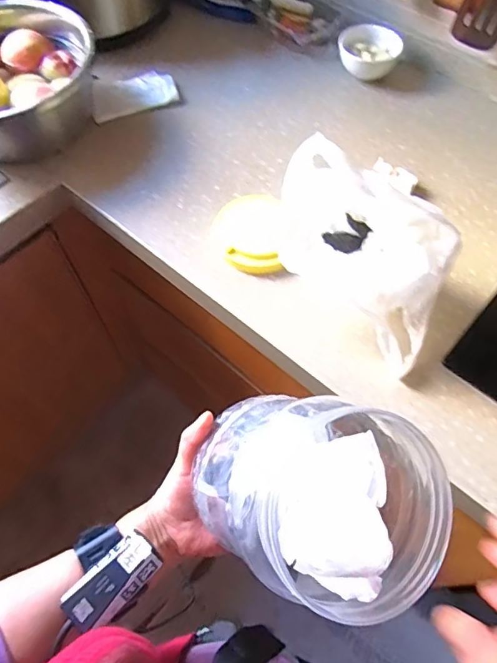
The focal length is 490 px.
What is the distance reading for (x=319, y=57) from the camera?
84.4cm

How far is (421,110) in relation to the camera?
0.780m

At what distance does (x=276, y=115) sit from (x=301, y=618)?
1.129 metres

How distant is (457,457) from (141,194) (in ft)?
1.768

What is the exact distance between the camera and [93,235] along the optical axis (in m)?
0.855

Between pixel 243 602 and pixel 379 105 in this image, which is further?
pixel 243 602

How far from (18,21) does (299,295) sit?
2.063 feet

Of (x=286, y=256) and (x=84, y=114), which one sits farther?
(x=84, y=114)

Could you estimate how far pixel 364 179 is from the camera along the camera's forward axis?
19.18 inches

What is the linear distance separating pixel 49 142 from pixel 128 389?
2.773 ft

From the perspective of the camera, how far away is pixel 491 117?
0.785 meters

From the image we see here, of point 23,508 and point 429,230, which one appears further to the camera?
point 23,508

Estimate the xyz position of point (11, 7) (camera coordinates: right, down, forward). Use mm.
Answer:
(-365, -499, 754)

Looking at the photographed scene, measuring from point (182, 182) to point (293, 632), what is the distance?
1.073 m

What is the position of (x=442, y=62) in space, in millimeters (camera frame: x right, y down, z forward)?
(327, -455, 827)

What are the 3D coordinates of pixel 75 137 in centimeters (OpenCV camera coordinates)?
(-26.6, -29.9, 75.3)

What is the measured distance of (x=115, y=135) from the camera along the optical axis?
0.771 meters

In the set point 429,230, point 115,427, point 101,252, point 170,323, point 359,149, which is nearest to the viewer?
point 429,230

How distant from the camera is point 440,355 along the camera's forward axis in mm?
575

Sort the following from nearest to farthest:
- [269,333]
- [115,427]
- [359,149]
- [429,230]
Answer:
[429,230], [269,333], [359,149], [115,427]

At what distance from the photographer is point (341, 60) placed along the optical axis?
0.814 meters

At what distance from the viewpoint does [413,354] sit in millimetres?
563

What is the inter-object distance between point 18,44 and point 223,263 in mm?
489
